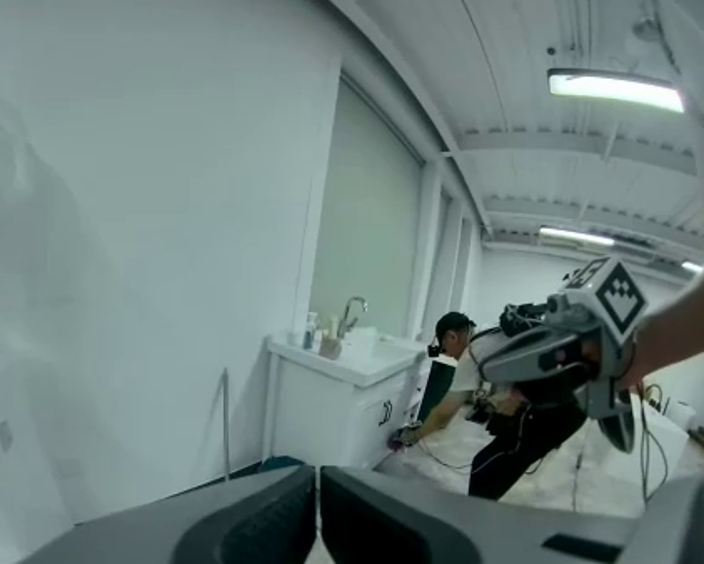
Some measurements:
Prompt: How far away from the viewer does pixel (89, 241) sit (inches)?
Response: 20.7 in.

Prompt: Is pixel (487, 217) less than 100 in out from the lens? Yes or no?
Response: No.

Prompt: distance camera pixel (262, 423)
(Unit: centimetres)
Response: 107.6 cm.

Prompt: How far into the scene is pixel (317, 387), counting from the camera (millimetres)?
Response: 943 mm.

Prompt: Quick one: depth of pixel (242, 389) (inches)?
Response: 38.7 in.

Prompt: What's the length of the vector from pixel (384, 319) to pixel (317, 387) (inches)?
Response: 58.4 in.

